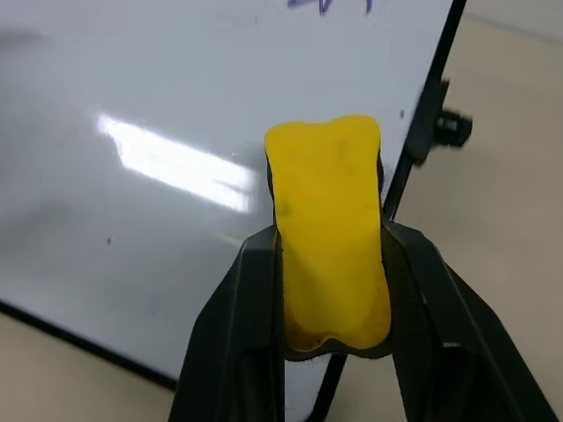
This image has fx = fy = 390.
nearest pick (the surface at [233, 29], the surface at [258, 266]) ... surface at [258, 266]
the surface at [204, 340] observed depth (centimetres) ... 6.6
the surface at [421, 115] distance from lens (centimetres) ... 14.5
